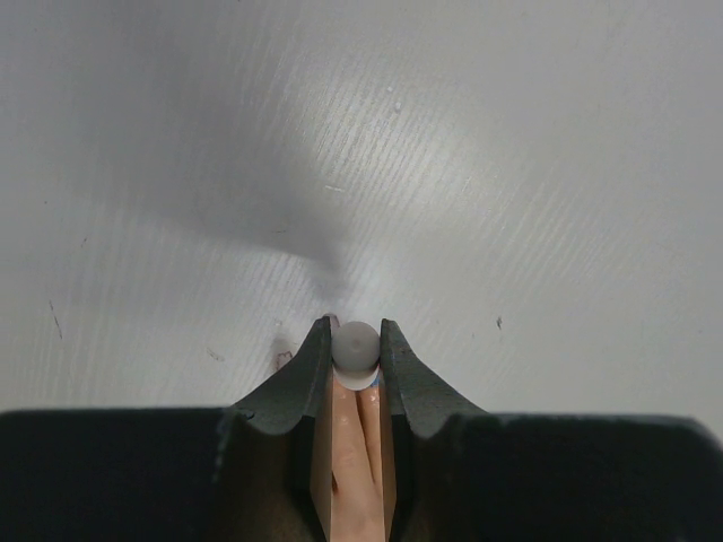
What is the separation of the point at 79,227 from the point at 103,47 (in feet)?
0.19

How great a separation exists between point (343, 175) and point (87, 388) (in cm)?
13.4

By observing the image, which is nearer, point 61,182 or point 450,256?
point 61,182

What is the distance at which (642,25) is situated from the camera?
15.5 centimetres

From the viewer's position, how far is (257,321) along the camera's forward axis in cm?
18.0

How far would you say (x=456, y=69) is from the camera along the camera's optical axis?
0.15 metres

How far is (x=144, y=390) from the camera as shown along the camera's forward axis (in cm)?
18.4

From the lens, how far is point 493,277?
0.20m

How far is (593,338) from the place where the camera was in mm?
232

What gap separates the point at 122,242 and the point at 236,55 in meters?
0.07

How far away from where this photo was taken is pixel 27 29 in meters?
0.12

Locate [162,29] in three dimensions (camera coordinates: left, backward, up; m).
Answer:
(0.057, -0.124, 0.070)

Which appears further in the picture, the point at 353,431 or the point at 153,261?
the point at 353,431

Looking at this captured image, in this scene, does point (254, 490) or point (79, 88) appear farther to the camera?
point (79, 88)

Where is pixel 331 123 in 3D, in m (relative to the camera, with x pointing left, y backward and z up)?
(0.011, -0.148, 0.052)

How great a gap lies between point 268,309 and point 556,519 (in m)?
0.16

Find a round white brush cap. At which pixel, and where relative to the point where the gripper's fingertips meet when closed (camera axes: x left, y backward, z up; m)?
(358,349), offset (0.000, 0.022, -0.003)

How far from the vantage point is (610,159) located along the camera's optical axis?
17.9 cm
